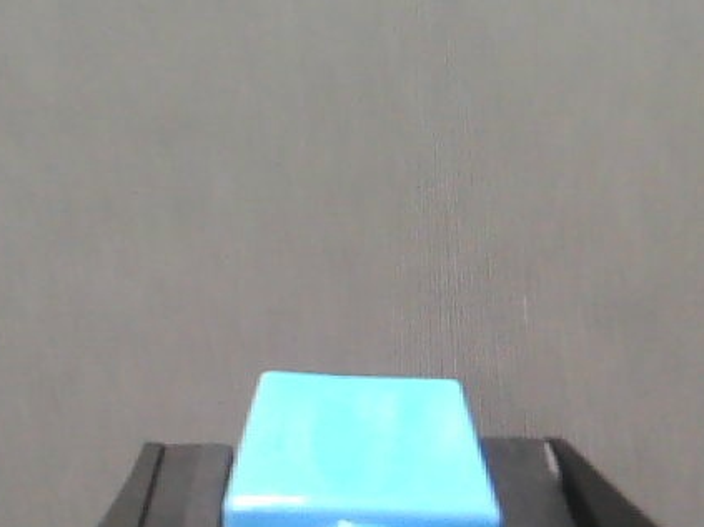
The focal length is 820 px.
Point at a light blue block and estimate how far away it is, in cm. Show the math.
Pixel: (368, 451)
Opposite edges: (223, 503), (496, 503)
Size in the image = 496 - 223 = 273 px
Real size ≈ 3.1 cm
Depth = focal length · real size / size in the image = 820 · 3.1 / 273 = 9.3 cm
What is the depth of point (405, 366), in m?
0.365
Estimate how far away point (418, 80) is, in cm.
50.6
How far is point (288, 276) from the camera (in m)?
0.407
